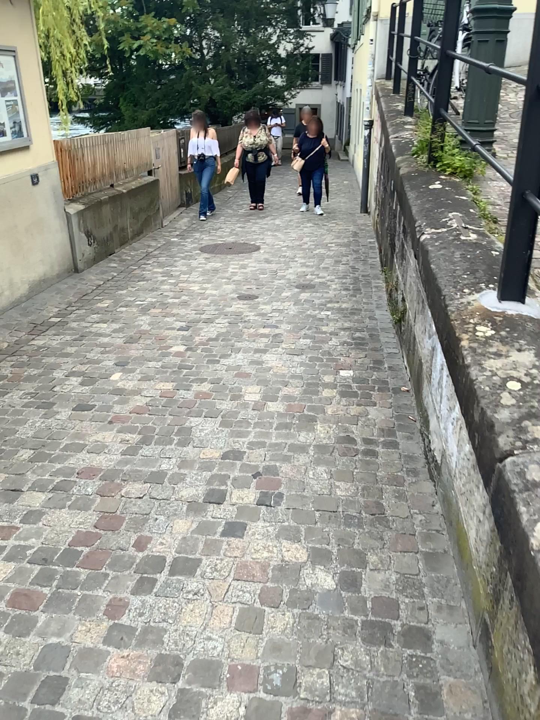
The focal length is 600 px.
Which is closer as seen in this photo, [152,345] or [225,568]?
[225,568]

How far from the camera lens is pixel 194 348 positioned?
392 cm

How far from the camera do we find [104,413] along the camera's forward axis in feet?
10.1

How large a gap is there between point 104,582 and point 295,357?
6.80ft

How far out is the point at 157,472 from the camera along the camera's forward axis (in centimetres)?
255

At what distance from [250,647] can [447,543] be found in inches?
31.4

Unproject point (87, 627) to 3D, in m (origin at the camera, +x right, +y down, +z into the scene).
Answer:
(-0.54, 0.81, 1.77)

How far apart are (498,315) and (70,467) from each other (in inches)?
72.2

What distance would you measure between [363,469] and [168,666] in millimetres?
1189

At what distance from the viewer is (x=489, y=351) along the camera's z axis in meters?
1.72

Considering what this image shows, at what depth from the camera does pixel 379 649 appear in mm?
1690

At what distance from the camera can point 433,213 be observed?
2.85 m

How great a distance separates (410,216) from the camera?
297 centimetres

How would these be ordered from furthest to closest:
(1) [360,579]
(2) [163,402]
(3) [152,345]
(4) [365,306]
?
1. (4) [365,306]
2. (3) [152,345]
3. (2) [163,402]
4. (1) [360,579]

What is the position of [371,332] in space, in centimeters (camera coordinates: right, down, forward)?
(71, -14, 416)

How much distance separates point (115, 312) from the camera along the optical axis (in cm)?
473

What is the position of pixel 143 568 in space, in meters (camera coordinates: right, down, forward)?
(-0.42, 0.72, 2.00)

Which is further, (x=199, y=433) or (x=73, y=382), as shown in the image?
(x=73, y=382)

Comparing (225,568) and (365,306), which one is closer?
(225,568)

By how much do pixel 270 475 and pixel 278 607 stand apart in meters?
0.73

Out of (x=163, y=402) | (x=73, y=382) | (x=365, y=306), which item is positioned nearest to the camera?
(x=163, y=402)

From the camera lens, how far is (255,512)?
7.50 feet

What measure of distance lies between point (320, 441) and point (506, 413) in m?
1.38
